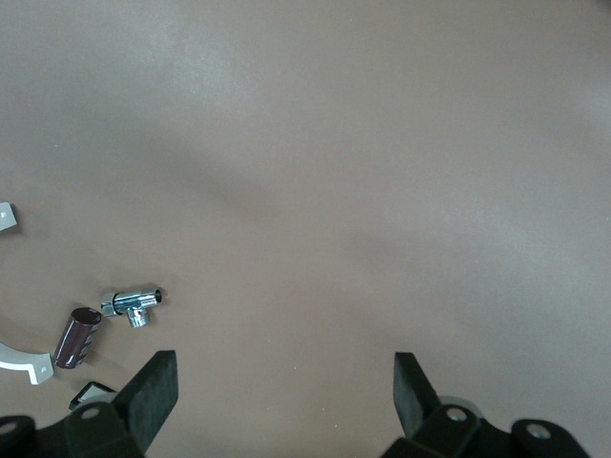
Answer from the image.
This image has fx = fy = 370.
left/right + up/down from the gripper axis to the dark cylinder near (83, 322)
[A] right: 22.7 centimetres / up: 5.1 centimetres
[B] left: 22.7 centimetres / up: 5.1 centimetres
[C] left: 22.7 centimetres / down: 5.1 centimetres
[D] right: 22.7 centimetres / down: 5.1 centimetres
[C] left: 22.7 centimetres / down: 5.1 centimetres
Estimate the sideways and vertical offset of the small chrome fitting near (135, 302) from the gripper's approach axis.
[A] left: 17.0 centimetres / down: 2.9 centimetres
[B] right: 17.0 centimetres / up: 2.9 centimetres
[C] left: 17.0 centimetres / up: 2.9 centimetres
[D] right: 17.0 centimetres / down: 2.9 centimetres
[A] left: 17.0 centimetres / down: 2.9 centimetres
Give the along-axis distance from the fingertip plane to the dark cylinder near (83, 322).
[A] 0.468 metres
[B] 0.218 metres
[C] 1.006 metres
[B] 0.218 metres
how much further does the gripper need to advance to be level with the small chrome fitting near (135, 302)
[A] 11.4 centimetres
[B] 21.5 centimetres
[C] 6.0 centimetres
[B] 21.5 centimetres
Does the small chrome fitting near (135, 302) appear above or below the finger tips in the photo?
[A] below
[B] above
[B] above
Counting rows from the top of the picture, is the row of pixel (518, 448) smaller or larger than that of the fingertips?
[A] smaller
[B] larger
[B] larger
